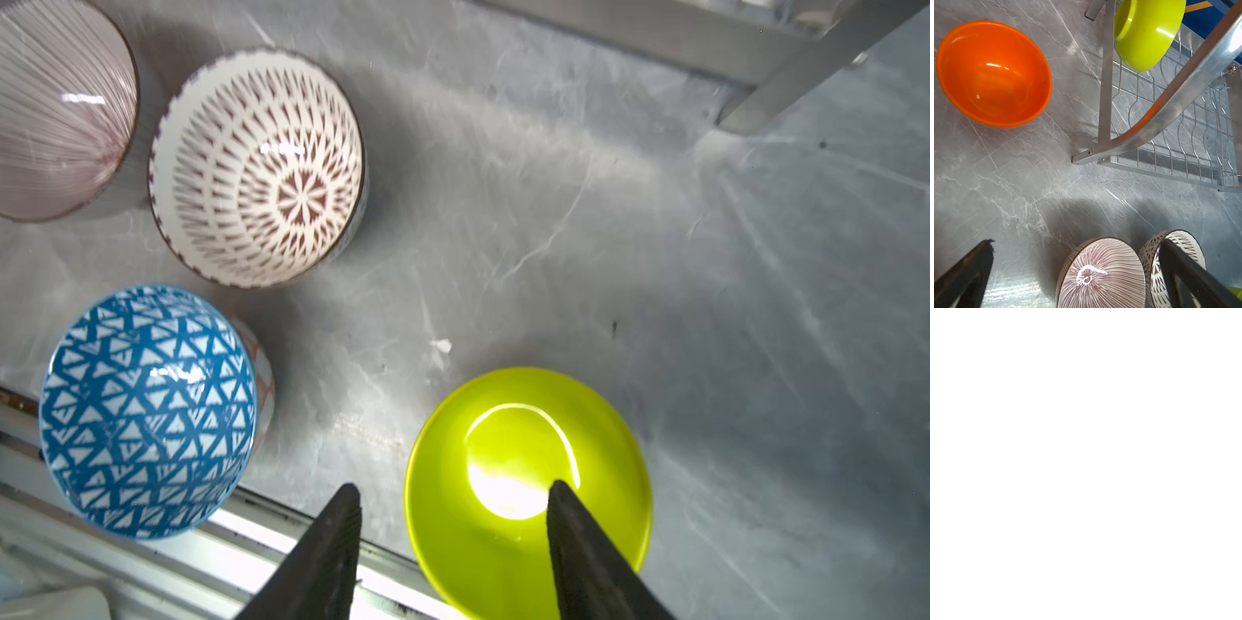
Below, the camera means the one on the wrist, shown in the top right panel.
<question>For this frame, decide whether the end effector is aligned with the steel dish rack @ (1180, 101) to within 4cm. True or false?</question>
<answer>false</answer>
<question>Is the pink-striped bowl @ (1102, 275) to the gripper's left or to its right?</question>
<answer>right</answer>
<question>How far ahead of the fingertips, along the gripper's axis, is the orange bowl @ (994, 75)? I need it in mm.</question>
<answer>163mm</answer>
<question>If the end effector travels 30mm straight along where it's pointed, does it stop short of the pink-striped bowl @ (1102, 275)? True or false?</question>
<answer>true</answer>
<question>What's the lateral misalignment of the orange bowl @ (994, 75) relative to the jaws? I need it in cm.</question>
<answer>left 10.0cm</answer>
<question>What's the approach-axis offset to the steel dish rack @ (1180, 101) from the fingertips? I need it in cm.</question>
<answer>5.9cm</answer>
